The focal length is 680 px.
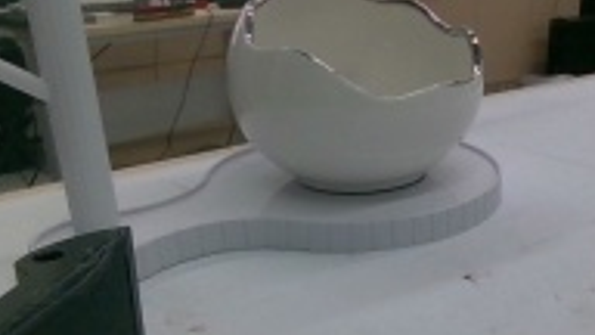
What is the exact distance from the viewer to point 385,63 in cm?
40.2

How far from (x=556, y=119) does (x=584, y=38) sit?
2859 mm

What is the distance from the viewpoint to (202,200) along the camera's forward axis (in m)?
0.357

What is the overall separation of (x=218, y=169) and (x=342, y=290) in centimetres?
15.2

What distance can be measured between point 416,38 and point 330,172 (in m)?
0.114

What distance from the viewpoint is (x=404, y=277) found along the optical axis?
0.938ft

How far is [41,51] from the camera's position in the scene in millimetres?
287

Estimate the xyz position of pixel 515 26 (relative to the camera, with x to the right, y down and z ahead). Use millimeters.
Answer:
(1052, -678, 3175)

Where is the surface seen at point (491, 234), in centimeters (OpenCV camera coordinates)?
(9.6, 3.3, 32.4)

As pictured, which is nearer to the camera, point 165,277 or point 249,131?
point 165,277

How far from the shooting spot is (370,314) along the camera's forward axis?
26.0 cm

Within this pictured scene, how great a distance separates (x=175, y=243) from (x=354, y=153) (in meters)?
0.092

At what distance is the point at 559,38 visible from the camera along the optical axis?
10.536 feet

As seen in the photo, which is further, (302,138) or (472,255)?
(302,138)

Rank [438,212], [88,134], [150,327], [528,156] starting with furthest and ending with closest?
[528,156], [438,212], [88,134], [150,327]

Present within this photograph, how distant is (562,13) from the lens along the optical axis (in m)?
3.286

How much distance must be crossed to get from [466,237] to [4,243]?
230 millimetres

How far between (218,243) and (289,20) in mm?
135

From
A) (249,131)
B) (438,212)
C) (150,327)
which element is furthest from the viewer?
(249,131)

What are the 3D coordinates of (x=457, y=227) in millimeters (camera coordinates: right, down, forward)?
(80, 30, 327)

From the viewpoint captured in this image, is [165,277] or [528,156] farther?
[528,156]

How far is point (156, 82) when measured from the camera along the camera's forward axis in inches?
78.26

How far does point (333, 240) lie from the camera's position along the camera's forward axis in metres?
0.317
